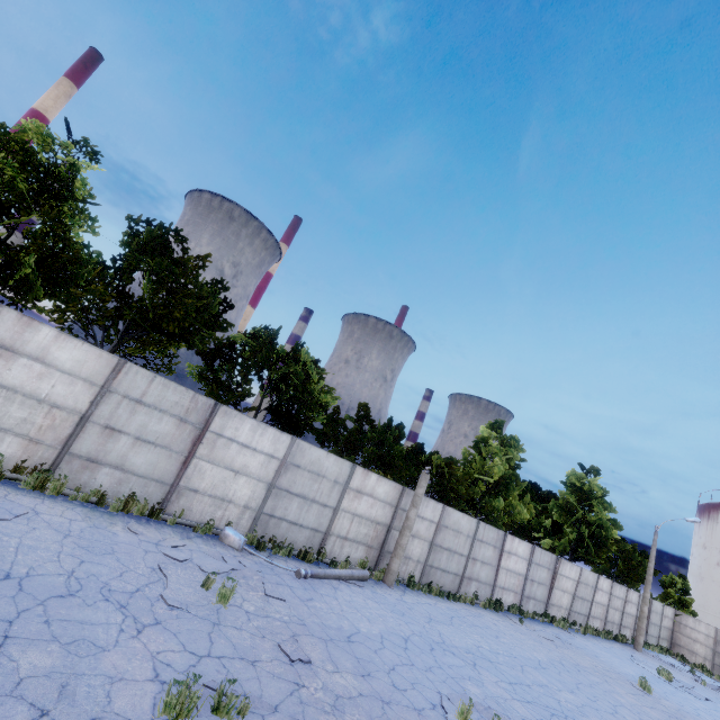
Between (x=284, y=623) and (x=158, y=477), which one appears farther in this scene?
(x=158, y=477)

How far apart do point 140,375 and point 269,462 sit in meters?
5.10

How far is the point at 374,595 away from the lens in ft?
40.5

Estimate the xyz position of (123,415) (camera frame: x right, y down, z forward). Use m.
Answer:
(-6.92, 1.63, 10.52)

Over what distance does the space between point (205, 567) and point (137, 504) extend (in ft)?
10.5

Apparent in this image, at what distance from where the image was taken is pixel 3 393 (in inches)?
360

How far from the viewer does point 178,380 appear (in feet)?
217

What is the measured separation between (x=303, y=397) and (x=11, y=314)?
1144cm

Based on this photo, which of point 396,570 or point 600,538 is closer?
point 396,570

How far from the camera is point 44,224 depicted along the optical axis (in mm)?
12055

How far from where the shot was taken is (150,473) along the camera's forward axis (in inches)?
428

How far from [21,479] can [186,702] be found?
7.90 m

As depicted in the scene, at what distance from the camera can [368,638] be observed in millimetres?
8891

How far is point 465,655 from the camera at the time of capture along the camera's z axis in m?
10.6

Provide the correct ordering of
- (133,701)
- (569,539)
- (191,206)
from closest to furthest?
(133,701) → (569,539) → (191,206)

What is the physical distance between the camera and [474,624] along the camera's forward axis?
46.5 ft

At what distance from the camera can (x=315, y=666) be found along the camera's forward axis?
22.1 ft

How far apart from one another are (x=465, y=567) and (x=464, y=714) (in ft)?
40.2

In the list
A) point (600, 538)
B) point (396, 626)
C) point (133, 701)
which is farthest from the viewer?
point (600, 538)

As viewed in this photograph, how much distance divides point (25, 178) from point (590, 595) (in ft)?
126

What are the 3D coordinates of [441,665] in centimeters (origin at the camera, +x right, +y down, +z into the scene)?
(208, 780, 920)

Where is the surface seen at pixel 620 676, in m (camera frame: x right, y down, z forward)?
(11.73, 14.27, 16.22)

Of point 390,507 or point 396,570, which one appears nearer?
point 396,570
